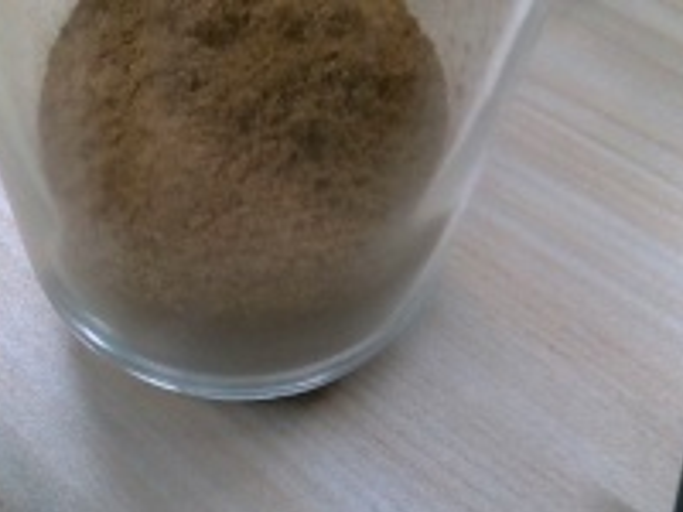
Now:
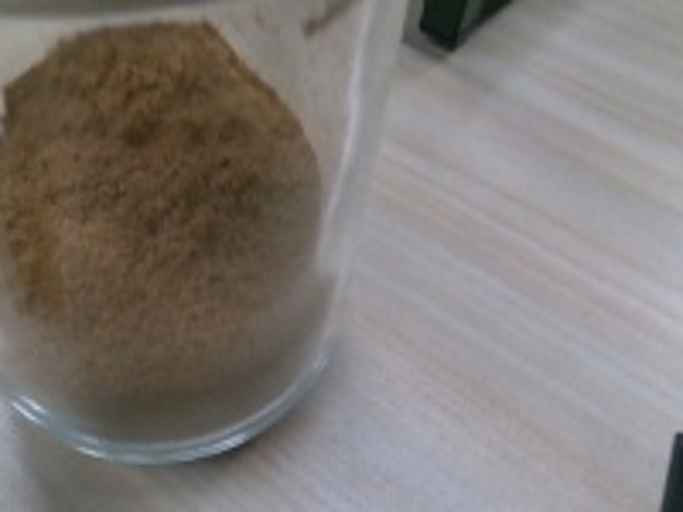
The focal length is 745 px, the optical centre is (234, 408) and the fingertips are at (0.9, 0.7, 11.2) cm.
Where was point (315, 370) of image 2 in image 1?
[412, 304]
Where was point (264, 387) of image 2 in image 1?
[374, 313]
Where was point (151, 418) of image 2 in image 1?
[239, 346]
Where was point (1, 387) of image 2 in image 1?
[66, 306]
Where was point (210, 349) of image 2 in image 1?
[324, 263]
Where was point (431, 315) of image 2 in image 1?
[533, 245]
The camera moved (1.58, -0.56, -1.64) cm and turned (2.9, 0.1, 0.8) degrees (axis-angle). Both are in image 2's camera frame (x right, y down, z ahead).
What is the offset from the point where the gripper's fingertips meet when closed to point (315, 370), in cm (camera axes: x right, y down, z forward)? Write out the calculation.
Same point in image 1: (412, 304)
Lens distortion: small
With the camera's turn undone = (412, 304) rotated by (-2.9, -0.1, -0.8) degrees = (408, 340)
Parallax in x = 408 - 315 = 93 px
Pixels from centre = 408 - 234 = 174 px
Depth = (focal length * move right - pixels from centre * move ahead) / parallax = (745 * 1.58 - 174 * (-1.64)) / 93 = (1177.1 - (-285.36)) / 93 = 1462.46 / 93 = 15.7 cm
Right of the camera = (x - centre x) * depth / focal length = (315 - 234) * 15.7 / 745 = 1.7 cm
Down from the camera = (y - centre y) * depth / focal length = (370 - 408) * 15.7 / 745 = -0.8 cm
Offset = (right, down, depth) - fingertips = (1.7, -0.8, 15.7) - (0.9, 0.7, 11.2) = (0.8, -1.5, 4.5) cm
Between the fingers? no
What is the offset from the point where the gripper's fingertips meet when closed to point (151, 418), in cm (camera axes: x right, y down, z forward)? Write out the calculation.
Same point in image 1: (239, 346)
Lens distortion: small
With the camera's turn undone = (239, 346) rotated by (-2.9, -0.1, -0.8) degrees = (237, 384)
Parallax in x = 237 - 151 = 86 px
Pixels from centre = 237 - 234 = 3 px
Depth = (focal length * move right - pixels from centre * move ahead) / parallax = (745 * 1.58 - 3 * (-1.64)) / 86 = (1177.1 - (-4.92)) / 86 = 1182.02 / 86 = 13.7 cm
Right of the camera = (x - centre x) * depth / focal length = (151 - 234) * 13.7 / 745 = -1.5 cm
Down from the camera = (y - centre y) * depth / focal length = (418 - 408) * 13.7 / 745 = 0.2 cm
Offset = (right, down, depth) - fingertips = (-1.5, 0.2, 13.7) - (0.9, 0.7, 11.2) = (-2.4, -0.5, 2.5) cm
Between the fingers? no
